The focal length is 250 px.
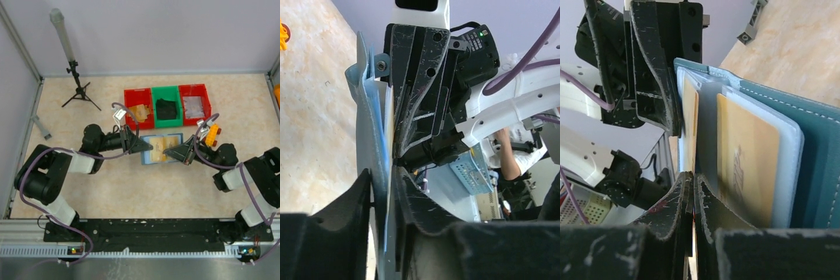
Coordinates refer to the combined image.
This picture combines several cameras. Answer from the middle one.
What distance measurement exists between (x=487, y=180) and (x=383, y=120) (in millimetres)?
919

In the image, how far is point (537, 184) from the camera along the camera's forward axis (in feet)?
19.70

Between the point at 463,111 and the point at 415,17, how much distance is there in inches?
7.28

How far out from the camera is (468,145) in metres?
0.50

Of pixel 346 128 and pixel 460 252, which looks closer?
pixel 460 252

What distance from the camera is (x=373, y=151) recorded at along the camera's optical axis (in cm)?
13.3

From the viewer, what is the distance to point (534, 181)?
6.07 meters

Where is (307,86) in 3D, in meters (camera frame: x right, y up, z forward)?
(-0.176, 0.084, 0.372)

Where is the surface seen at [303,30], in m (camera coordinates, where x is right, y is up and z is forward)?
(-0.207, 0.194, 0.420)

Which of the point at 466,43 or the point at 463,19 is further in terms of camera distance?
the point at 463,19

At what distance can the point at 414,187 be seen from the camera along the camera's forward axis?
0.11 m

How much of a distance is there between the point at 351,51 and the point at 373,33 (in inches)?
5.83

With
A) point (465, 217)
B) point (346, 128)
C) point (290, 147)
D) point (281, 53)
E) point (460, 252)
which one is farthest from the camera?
point (465, 217)

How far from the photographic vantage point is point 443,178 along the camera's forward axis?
80.6 cm

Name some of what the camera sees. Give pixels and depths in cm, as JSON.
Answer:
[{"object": "green light", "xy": [481, 33], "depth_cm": 31.0}]

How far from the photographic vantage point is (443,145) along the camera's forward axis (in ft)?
1.64

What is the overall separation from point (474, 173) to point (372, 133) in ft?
2.69

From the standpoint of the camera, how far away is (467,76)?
326 millimetres
